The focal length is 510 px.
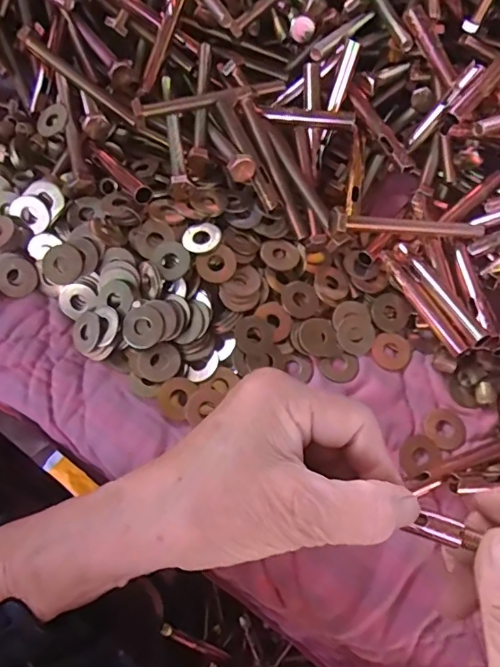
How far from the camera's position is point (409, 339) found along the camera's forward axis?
33.3cm

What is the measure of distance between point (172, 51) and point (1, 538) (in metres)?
0.333

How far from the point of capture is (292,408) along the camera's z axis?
201mm

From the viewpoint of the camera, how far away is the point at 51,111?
353mm

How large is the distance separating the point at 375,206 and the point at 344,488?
24.2cm

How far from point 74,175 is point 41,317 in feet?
0.318

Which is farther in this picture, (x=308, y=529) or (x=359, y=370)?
(x=359, y=370)

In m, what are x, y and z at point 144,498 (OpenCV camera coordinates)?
(-0.040, 0.062, 0.193)

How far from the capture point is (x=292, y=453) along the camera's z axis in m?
0.200

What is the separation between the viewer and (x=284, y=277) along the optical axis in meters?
0.329

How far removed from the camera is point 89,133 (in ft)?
1.153

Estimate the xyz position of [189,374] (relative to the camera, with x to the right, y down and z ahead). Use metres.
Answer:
(-0.036, 0.024, 0.303)

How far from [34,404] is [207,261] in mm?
133

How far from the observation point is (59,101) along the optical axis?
357mm

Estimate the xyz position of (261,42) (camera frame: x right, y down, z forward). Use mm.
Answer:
(9, -233, 409)

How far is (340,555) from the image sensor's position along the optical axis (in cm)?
27.3

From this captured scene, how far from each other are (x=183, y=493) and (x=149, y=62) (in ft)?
1.023

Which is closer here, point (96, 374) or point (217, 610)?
point (96, 374)

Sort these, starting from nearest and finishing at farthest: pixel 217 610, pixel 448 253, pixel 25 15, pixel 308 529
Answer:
pixel 308 529 < pixel 448 253 < pixel 25 15 < pixel 217 610

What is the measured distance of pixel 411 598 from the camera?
0.268 m

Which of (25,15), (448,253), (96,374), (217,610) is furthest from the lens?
(217,610)

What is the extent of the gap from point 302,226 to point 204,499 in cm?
20.6

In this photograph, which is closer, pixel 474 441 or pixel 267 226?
pixel 474 441
